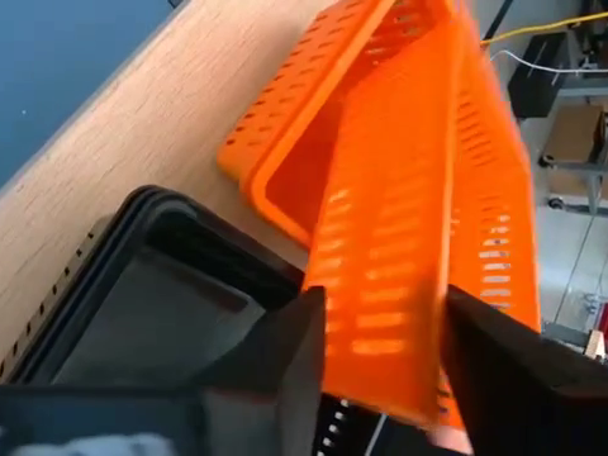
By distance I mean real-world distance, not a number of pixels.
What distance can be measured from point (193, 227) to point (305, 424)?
0.071m

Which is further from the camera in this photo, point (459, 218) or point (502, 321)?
point (459, 218)

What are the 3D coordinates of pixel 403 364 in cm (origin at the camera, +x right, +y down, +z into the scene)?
(2.2, 3.1, 9.0)

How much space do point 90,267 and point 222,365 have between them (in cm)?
5.9

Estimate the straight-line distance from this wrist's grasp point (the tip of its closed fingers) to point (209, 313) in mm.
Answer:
107

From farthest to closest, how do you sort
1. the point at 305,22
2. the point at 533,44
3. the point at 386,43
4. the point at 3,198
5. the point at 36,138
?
the point at 533,44
the point at 36,138
the point at 305,22
the point at 386,43
the point at 3,198

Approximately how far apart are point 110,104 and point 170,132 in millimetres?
24

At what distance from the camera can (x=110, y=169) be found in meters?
0.164

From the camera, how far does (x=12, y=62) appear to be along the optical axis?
10.20 inches

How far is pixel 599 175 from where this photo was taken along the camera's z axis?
2.762 m

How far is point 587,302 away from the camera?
4112mm

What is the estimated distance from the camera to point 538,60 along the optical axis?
242.4 centimetres

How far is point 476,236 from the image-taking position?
21.8cm

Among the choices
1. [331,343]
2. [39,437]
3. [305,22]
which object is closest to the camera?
[39,437]

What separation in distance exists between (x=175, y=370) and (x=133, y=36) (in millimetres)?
236

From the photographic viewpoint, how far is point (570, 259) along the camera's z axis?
142.51 inches

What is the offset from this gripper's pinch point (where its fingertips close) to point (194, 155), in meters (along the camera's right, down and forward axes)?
(-0.068, -0.051, 0.077)

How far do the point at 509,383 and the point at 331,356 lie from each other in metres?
0.048

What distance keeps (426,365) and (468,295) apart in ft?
0.064

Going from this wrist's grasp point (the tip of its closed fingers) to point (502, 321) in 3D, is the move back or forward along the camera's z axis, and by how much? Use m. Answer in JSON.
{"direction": "back", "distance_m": 0.030}

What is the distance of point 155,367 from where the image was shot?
0.180m

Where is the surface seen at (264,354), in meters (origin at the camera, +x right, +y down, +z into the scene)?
(-0.006, 0.021, 0.068)

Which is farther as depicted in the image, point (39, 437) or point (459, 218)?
point (459, 218)

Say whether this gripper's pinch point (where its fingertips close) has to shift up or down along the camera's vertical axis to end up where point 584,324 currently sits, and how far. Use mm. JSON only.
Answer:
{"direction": "down", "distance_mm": 1044}

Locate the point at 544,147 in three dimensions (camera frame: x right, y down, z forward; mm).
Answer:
(1825, -612, 2954)

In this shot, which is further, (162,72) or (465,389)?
(162,72)

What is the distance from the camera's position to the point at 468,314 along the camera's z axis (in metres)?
0.081
